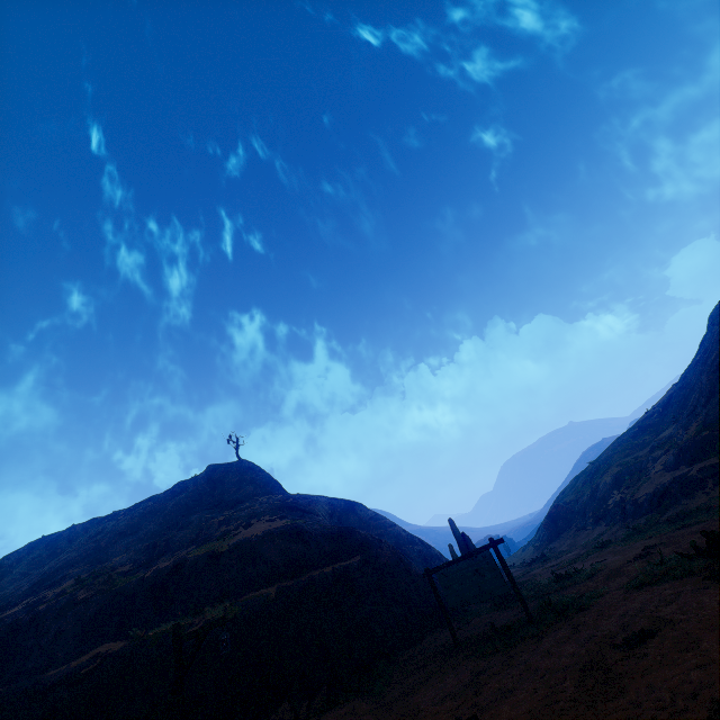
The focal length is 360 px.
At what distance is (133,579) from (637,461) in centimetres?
3745

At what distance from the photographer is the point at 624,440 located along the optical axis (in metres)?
41.6

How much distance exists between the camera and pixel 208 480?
40.7 metres

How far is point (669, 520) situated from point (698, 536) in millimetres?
6129

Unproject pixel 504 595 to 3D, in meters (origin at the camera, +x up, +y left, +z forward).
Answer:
(-9.66, -5.92, 14.75)

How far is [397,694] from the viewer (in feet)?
29.5

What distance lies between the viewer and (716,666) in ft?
14.1

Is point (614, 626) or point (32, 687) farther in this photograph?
point (32, 687)

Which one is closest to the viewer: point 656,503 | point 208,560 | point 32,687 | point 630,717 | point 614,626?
point 630,717

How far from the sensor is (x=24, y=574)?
3575 cm

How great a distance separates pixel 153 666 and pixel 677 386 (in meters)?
50.4

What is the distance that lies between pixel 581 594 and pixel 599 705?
8.13 metres

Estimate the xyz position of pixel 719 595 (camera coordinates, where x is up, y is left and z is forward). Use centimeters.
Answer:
(-415, -633, 634)

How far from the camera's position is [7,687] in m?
12.0

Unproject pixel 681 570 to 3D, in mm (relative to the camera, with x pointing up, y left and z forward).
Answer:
(-4985, -7591, 8508)

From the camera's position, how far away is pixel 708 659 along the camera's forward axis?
4.52m

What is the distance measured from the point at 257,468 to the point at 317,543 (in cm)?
2589

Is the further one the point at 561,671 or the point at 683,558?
the point at 683,558

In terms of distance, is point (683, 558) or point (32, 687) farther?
point (32, 687)

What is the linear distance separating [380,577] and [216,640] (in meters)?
7.34

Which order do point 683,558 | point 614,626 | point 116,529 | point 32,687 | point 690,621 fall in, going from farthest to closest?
1. point 116,529
2. point 32,687
3. point 683,558
4. point 614,626
5. point 690,621

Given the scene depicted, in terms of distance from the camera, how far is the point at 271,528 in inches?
780

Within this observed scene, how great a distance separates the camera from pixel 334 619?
13.0 meters
